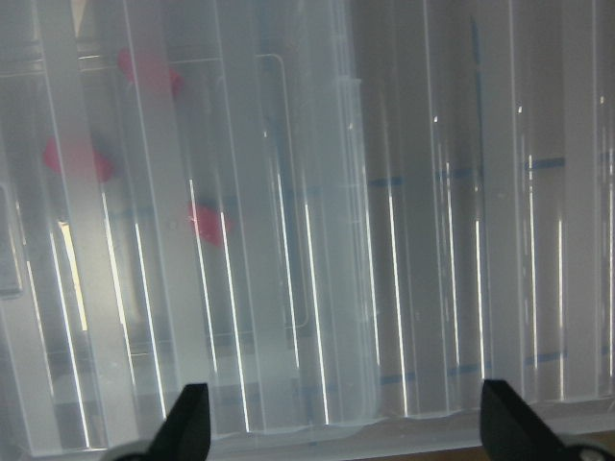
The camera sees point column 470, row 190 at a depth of 34 centimeters.
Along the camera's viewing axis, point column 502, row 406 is 13 centimeters out.
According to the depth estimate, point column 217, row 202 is 33 centimeters from the camera.
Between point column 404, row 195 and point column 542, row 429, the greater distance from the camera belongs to point column 404, row 195.
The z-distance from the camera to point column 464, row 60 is 32 centimeters.
